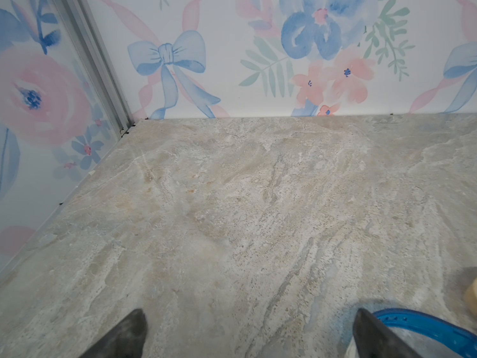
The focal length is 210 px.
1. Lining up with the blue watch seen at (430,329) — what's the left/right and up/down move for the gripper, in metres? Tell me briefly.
It needs 0.116 m to the right and 0.046 m down.
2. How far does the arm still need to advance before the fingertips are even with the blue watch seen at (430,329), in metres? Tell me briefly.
Around 0.025 m forward.
